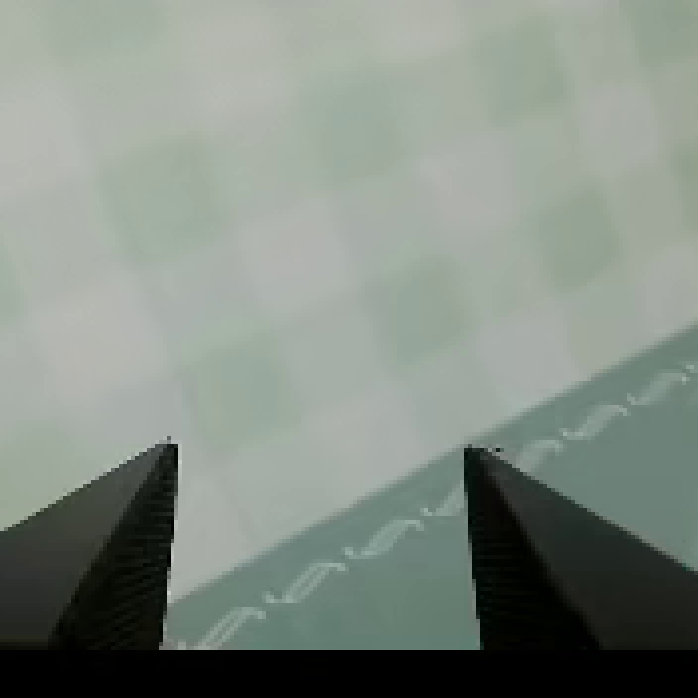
How far is the surface at (561,279) from the surface at (49,259), in cm?
=> 20
Guess how far the surface at (315,192) is from the lens. (in cm)
=> 36
Can you estimate how far the surface at (315,192) is from the surface at (604,541), in cm?
=> 28
distance camera the surface at (561,279)
(in cm)
=> 39
the surface at (49,259) or the surface at (529,263) nearer to camera
=> surface at (49,259)
I'd like to know the distance between the surface at (251,557) and the surface at (25,454). (in cm)
=> 9
The surface at (25,454) or the surface at (604,541): which one is nearer the camera?
=> surface at (604,541)
Can you tell if the surface at (251,557) is more than 20 cm away from the camera?
=> Yes.
